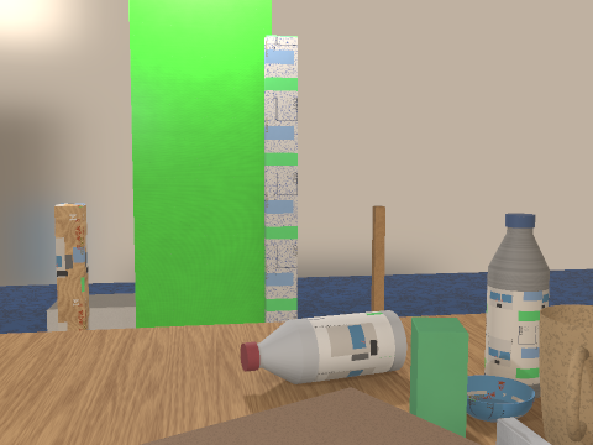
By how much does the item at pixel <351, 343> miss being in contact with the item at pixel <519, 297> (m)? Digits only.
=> 0.084
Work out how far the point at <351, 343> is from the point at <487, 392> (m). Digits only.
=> 0.148
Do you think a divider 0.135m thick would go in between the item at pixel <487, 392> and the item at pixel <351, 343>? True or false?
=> false
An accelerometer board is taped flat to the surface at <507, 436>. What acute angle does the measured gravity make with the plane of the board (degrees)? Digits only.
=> 1
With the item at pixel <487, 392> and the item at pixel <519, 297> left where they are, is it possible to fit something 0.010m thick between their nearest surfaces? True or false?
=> false
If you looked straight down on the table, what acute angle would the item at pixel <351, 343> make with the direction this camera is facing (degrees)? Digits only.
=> 69
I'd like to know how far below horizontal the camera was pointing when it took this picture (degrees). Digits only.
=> 5
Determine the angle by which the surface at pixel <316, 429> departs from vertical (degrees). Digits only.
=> 90
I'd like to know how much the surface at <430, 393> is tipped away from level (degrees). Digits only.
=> 90
